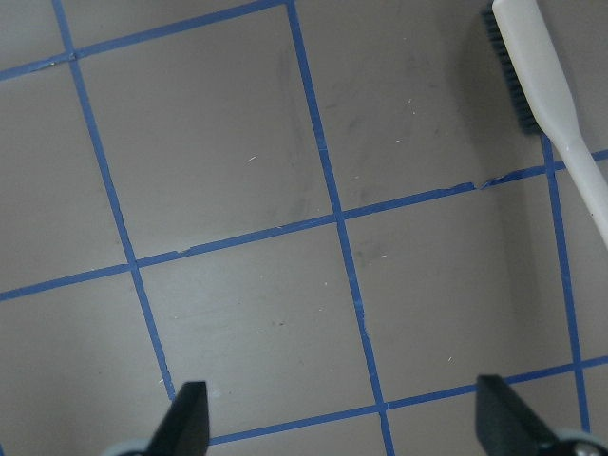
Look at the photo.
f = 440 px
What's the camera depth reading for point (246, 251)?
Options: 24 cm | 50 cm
50 cm
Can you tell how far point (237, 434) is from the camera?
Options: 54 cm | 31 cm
54 cm
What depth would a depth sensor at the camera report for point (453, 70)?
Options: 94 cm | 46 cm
46 cm
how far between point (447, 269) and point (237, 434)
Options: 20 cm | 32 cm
32 cm
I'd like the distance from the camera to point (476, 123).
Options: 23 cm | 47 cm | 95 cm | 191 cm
47 cm
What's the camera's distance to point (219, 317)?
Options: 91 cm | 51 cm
51 cm
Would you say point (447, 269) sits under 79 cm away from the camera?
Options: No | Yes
Yes
